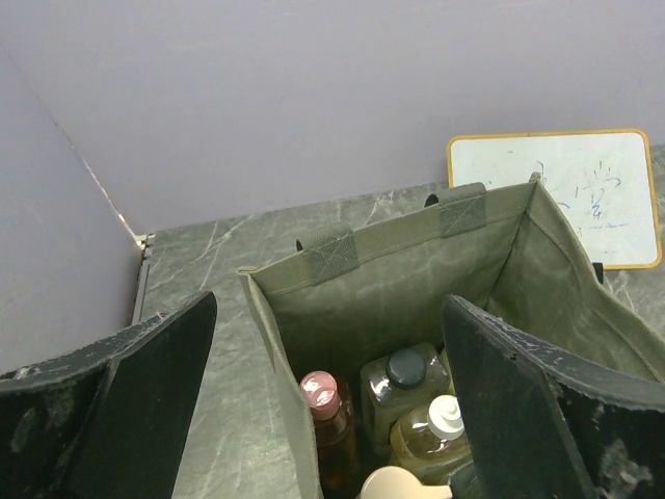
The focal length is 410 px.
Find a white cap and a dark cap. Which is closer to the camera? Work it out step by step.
White cap: at (446, 416), depth: about 31.9 cm
Dark cap: at (405, 367), depth: about 35.1 cm
Depths: 31.9 < 35.1
Answer: white cap
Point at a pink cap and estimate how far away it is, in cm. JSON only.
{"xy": [321, 395], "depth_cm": 31.7}
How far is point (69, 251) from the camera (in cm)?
53.6
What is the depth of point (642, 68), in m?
0.66
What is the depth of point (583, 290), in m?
0.28
